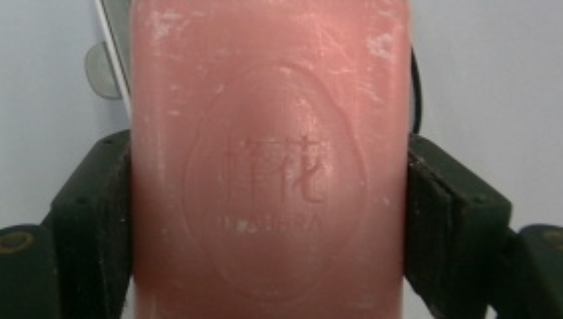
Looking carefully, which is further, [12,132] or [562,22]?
[562,22]

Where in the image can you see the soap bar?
(268,172)

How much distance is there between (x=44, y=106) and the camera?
6.70 inches

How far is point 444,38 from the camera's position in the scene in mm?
191

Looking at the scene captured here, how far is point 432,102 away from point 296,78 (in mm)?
123

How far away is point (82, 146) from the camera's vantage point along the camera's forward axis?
0.559 feet

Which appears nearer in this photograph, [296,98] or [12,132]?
[296,98]

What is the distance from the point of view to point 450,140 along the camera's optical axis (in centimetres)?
18.7

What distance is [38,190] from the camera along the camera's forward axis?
6.59 inches

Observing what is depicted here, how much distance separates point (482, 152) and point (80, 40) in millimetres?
174

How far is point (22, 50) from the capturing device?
17.1 cm

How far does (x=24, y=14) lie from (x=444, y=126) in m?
0.184

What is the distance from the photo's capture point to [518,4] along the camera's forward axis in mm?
196

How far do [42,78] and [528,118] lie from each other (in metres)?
0.203

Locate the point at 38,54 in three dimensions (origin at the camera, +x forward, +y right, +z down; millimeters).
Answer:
(172, -104, -45)

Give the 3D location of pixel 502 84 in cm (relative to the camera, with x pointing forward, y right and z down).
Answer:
(19.2, 9.1, -3.1)

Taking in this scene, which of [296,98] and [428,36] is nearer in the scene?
[296,98]

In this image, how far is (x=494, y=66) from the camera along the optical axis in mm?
192
